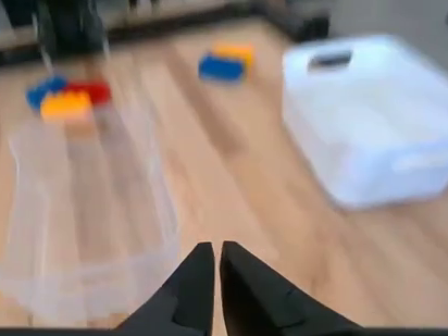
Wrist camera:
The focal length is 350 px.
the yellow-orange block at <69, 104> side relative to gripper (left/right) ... Left.
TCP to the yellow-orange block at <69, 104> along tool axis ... 0.41 meters.
